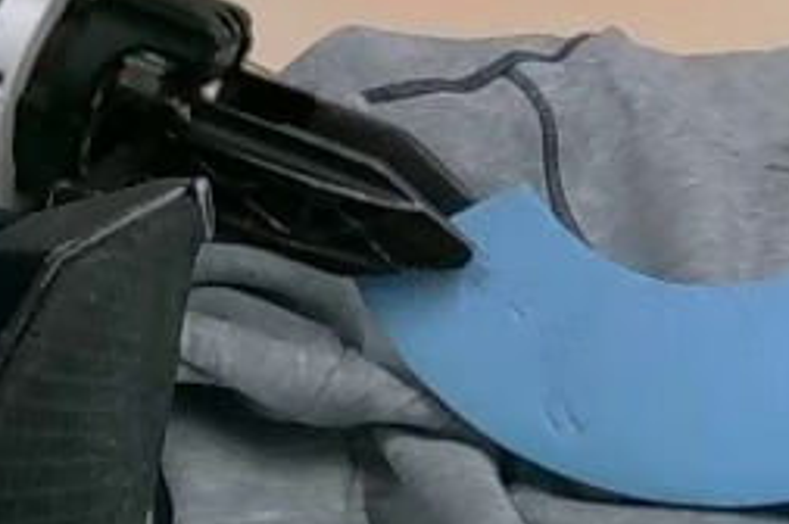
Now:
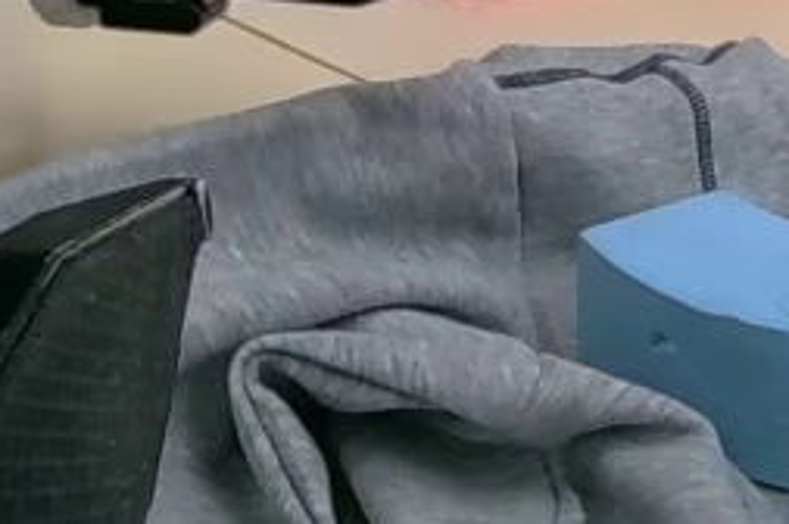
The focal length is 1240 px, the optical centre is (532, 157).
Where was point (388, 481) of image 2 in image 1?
[184, 444]
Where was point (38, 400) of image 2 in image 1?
on the gripper
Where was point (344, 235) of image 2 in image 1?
hidden
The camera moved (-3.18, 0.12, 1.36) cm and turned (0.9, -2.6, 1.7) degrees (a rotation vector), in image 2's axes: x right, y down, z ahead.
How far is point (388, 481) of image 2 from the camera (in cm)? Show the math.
Match in image 1: (184, 444)
Lens distortion: small
With the camera's turn undone = (184, 444) rotated by (-0.9, 2.6, -1.7) degrees = (252, 470)
Parallax in x = 252 - 388 = -136 px
Pixels from centre = 252 - 532 = -280 px
Depth = (focal length · move right - pixels from centre · move ahead) / parallax = (1240 · (-3.18) - (-280) · 1.36) / (-136) = (-3943.2 - (-380.8)) / (-136) = -3562.4 / (-136) = 26.2 cm
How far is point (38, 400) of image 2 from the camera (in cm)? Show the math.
Match in image 1: it moves with the camera, so can't triangulate
Depth by eye ≈ 6.9 cm
